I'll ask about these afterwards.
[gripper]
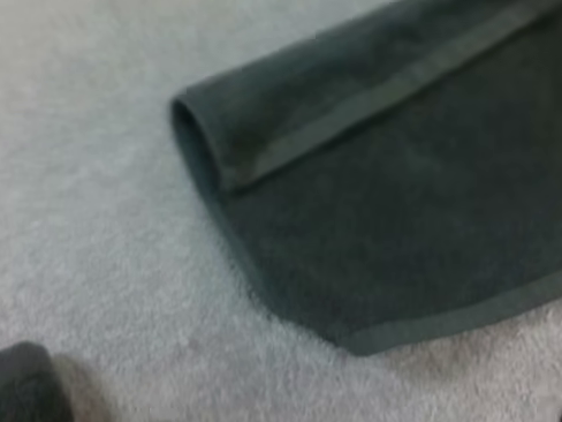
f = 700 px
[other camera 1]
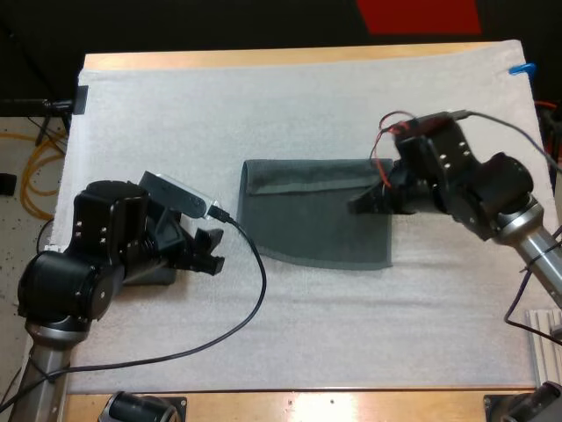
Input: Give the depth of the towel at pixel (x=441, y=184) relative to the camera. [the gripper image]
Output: 36.7 centimetres.
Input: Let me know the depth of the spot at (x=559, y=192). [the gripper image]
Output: 36.5 centimetres.
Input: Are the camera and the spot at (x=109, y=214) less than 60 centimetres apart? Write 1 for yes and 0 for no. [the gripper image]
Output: 1
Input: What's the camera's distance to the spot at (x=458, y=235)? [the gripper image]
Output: 35.8 centimetres.
